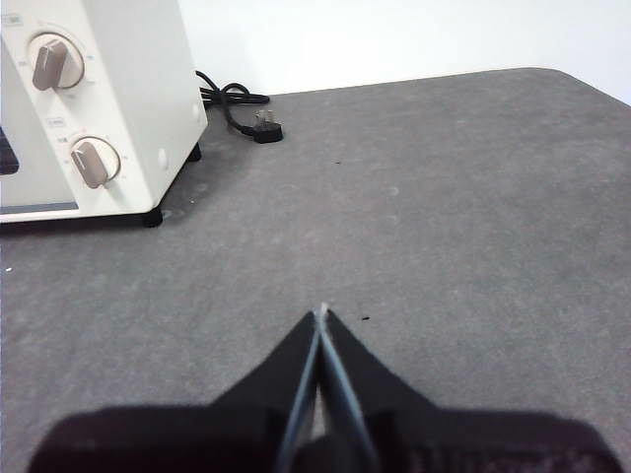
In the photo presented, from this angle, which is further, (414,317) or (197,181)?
(197,181)

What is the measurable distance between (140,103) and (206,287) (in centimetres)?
16.3

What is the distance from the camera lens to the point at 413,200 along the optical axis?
0.42 meters

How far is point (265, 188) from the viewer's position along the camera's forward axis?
46.1 cm

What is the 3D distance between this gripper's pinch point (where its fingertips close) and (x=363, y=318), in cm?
16.6

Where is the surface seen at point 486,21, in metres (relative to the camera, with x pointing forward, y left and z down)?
(0.665, -0.243, -0.319)

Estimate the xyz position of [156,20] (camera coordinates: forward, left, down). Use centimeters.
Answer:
(40.9, 15.3, -19.7)

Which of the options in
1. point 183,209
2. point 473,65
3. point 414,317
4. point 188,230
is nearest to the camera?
point 414,317

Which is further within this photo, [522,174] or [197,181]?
[197,181]

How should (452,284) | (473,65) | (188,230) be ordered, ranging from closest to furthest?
(452,284)
(188,230)
(473,65)

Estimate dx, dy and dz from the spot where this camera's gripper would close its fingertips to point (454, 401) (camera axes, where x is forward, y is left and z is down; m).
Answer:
(0.106, -0.070, 0.064)

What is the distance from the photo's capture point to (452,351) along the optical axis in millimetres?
267

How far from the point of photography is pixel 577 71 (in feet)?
2.31

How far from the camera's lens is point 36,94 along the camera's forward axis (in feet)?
1.05

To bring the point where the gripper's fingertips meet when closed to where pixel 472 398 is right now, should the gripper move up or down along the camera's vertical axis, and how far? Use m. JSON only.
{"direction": "down", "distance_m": 0.062}

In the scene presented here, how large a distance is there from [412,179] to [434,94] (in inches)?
11.03

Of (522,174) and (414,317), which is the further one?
(522,174)

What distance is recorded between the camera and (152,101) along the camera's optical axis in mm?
389

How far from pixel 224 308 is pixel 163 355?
0.05m

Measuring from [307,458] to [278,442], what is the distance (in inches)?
4.47

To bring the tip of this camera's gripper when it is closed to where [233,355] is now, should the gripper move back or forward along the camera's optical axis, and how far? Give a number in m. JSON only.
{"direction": "forward", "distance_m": 0.144}

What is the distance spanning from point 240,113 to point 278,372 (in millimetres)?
625

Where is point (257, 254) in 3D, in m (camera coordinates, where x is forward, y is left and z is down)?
(0.364, 0.054, 0.016)

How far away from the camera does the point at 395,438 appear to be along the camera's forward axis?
5.6 centimetres

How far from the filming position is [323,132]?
0.58 metres

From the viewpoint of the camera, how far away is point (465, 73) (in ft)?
2.35

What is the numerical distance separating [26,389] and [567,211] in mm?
417
